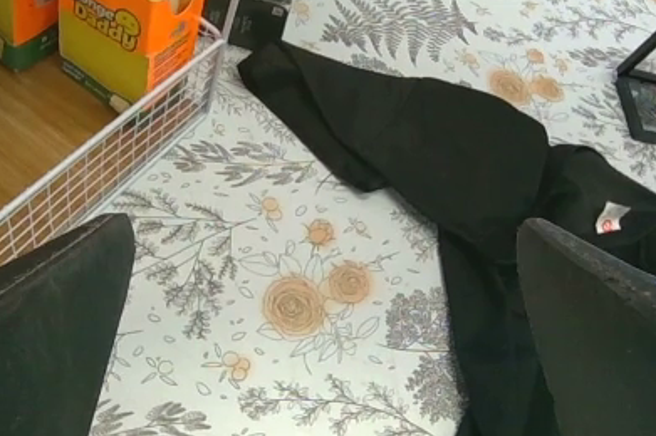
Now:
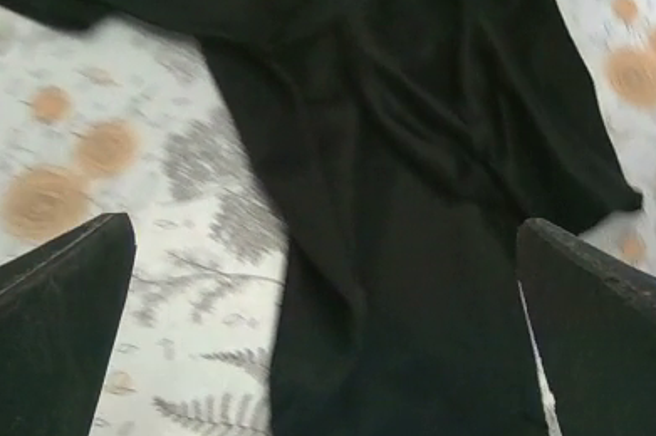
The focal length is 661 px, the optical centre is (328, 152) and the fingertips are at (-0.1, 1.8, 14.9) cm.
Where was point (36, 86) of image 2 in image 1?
[315, 217]
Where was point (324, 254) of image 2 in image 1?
out of view
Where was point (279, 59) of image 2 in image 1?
[500, 271]
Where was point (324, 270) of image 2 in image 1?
out of view
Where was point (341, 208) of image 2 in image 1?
[515, 407]
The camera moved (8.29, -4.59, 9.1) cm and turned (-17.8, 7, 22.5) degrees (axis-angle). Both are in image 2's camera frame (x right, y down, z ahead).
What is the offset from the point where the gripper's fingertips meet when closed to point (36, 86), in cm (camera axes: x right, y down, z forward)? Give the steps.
Match in image 1: (315, 217)
Lens distortion: small
Without the rotation = (315, 217) rotated by (17.8, -7, -22.5) degrees = (220, 30)
Shift in x = 220 - 36 = 184 px
Pixels from centre = 220 - 328 = -108 px
Depth = (focal length * move right - pixels from centre * move ahead) / shift = (661 * 8.29 - (-108) * 9.1) / 184 = (5479.69 - (-982.8)) / 184 = 6462.49 / 184 = 35.1 cm
Right of the camera ~ -15.7 cm
Down from the camera ~ -3.5 cm
Offset = (right, down, depth) - fingertips = (-15.7, -3.5, 35.1) - (-0.1, 1.8, 14.9) = (-15.6, -5.3, 20.2) cm
Would the fingertips close on that exact spot? no
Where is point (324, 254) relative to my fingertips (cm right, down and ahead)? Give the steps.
Match in image 1: out of view, so can't triangulate
Estimated depth ~ 33.1 cm
Right of the camera = (x - centre x) * depth / focal length = (324 - 328) * 33.1 / 661 = -0.2 cm
Down from the camera = (y - centre y) * depth / focal length = (254 - 152) * 33.1 / 661 = 5.1 cm
Offset = (right, down, depth) - fingertips = (-0.2, 5.1, 33.1) - (-0.1, 1.8, 14.9) = (-0.1, 3.3, 18.2) cm
Would the fingertips close on that exact spot? no
